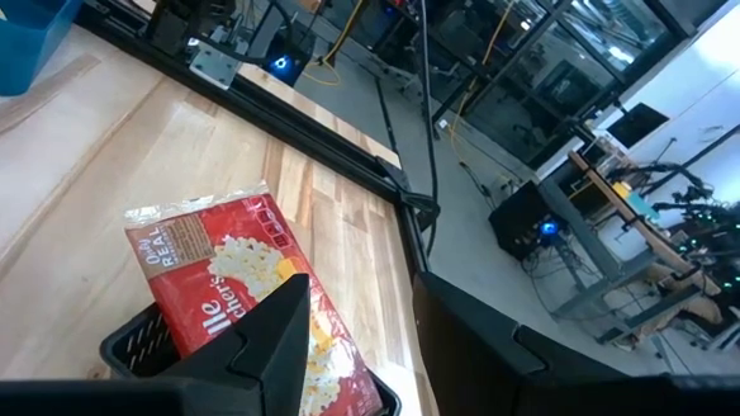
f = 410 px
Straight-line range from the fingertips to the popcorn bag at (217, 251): 15 centimeters.
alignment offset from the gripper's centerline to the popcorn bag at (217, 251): Left: 8 centimeters, down: 4 centimeters.
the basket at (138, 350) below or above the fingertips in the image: Below.
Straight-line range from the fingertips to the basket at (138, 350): 16 centimeters.
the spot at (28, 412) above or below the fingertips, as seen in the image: Below.
